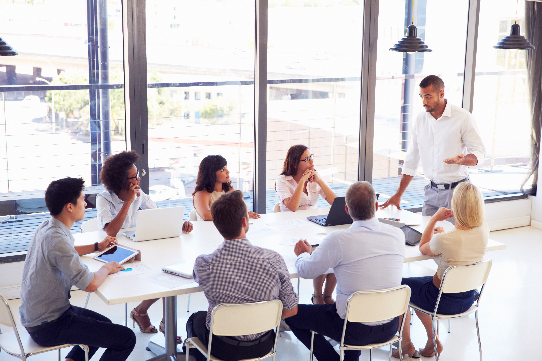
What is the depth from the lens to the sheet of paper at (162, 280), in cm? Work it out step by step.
Edge pixels: (137, 277), (193, 281)
Actual span across the view ≈ 26.3 cm
Apparent span = √((193 − 137)² + (281 − 277)²) = 56 px
Focal length ≈ 490 px
Depth = focal length × actual span / apparent span = 490 × 26.3 / 56 = 230.1 cm
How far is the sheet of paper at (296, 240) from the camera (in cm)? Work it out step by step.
Edge pixels: (280, 240), (320, 243)
Actual span across the view ≈ 22.6 cm
Apparent span = √((320 − 280)² + (243 − 240)²) = 40 px
Depth = focal length × actual span / apparent span = 490 × 22.6 / 40 = 276.9 cm
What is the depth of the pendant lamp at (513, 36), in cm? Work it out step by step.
Edge pixels: (492, 47), (534, 47)
Actual span across the view ≈ 32.8 cm
Apparent span = 534 − 492 = 42 px
Depth = focal length × actual span / apparent span = 490 × 32.8 / 42 = 382.7 cm
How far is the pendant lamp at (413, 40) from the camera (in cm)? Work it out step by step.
Edge pixels: (389, 49), (431, 50)
Actual span across the view ≈ 29.8 cm
Apparent span = √((431 − 389)² + (50 − 49)²) = 42 px
Depth = focal length × actual span / apparent span = 490 × 29.8 / 42 = 347.7 cm
